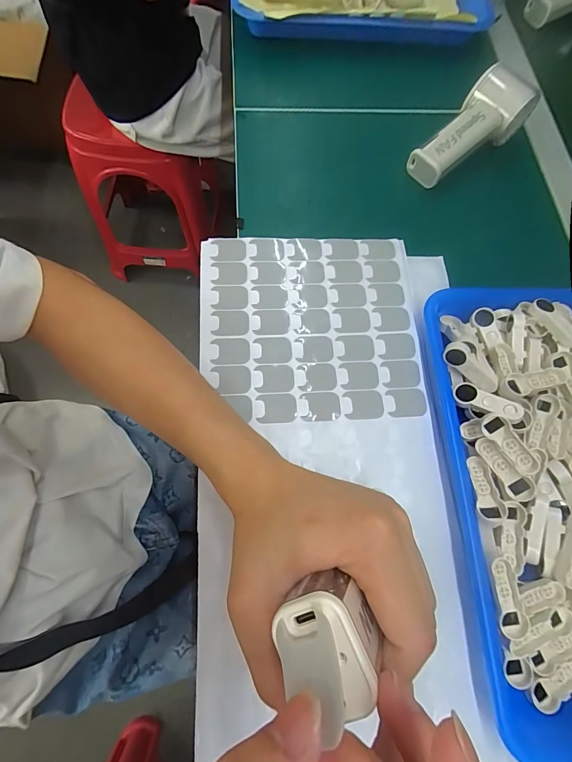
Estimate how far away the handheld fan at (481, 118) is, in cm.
38.7
